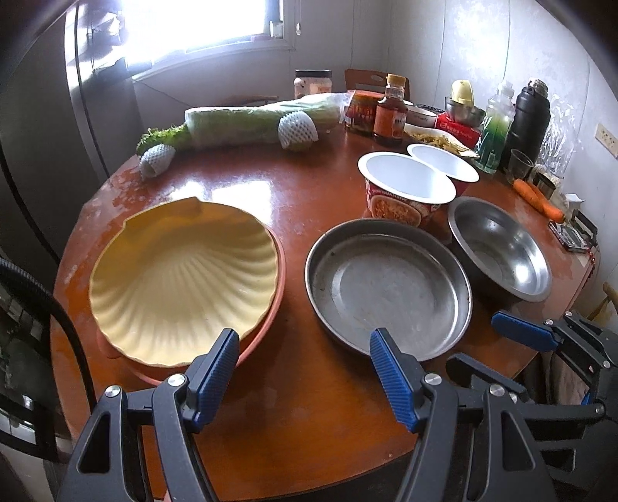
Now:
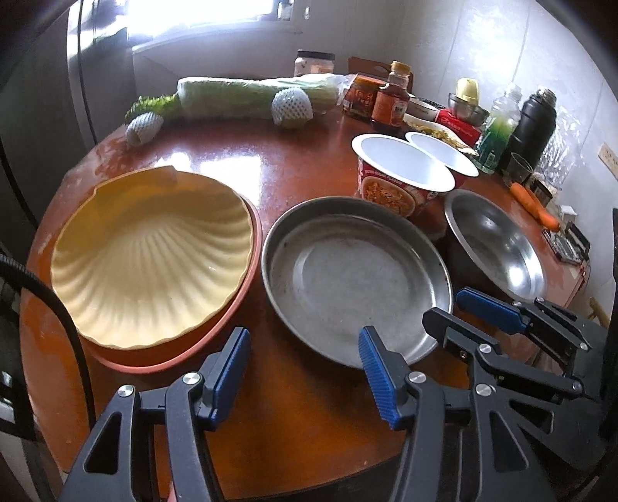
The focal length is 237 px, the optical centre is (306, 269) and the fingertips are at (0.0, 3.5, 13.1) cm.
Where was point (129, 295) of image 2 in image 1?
[167, 319]
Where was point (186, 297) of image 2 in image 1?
[221, 318]
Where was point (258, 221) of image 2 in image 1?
[280, 246]
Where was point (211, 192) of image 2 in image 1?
[235, 220]
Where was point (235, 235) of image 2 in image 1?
[261, 259]
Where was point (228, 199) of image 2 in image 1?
[251, 226]
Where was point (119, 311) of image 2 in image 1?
[159, 333]
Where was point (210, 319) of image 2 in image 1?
[246, 337]
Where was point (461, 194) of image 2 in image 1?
[464, 201]
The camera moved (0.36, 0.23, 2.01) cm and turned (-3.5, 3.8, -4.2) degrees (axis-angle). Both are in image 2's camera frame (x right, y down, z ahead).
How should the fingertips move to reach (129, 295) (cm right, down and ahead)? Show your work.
Match in image 1: (167, 319)
Lens distortion: too large to triangulate
Depth ≈ 12.3 cm
Right of the camera ≈ -11.7 cm
Down from the camera ≈ 1.7 cm
Offset = (right, down, depth) − fingertips = (-11.7, 1.7, 12.3) − (0.0, 3.5, 13.1) = (-11.7, -1.8, -0.8) cm
Is that point where the fingertips would close? no
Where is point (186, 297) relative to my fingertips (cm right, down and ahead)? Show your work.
Match in image 1: (221, 318)
Lens distortion: too large to triangulate
Depth ≈ 13.8 cm
Right of the camera ≈ -7.7 cm
Down from the camera ≈ 1.8 cm
Offset = (right, down, depth) − fingertips = (-7.7, 1.8, 13.8) − (0.0, 3.5, 13.1) = (-7.7, -1.7, 0.7) cm
Is that point where the fingertips would close? no
